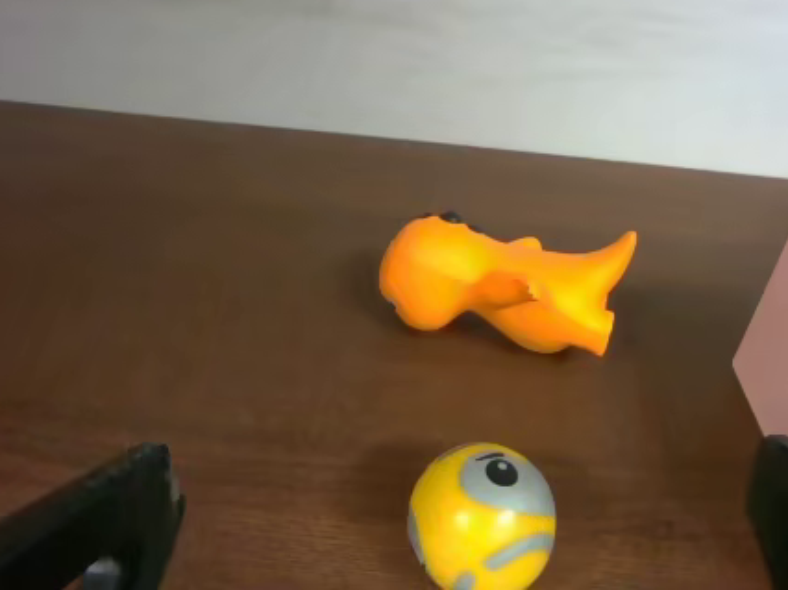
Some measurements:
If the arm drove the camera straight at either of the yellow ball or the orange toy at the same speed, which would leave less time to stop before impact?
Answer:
the yellow ball
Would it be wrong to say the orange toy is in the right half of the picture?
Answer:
no
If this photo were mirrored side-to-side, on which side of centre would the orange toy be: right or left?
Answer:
left
